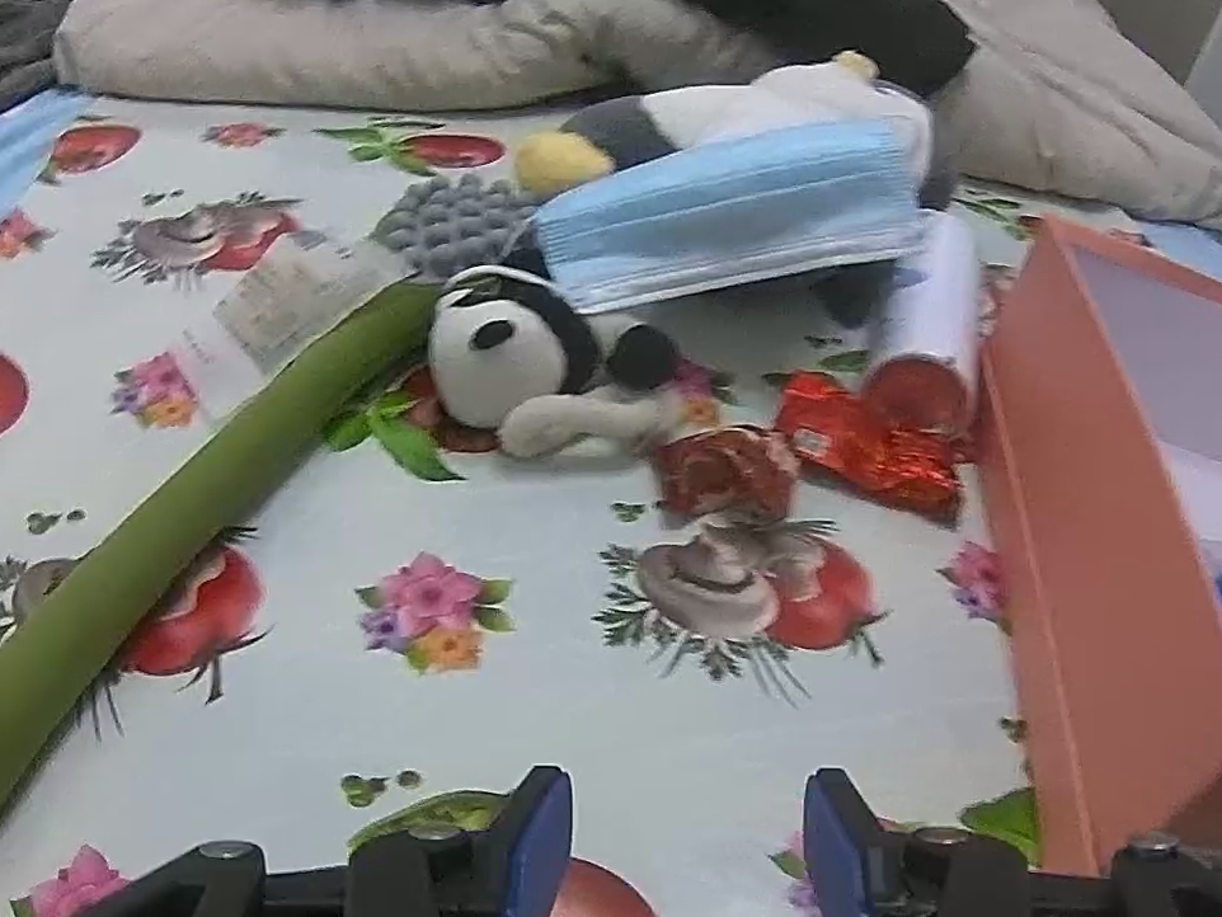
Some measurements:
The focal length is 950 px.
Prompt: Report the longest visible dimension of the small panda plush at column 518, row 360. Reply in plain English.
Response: The longest visible dimension of the small panda plush at column 518, row 360 is 11.1 cm.

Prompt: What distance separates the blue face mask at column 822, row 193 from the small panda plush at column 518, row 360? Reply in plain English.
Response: The distance separating the blue face mask at column 822, row 193 and the small panda plush at column 518, row 360 is roughly 16.5 cm.

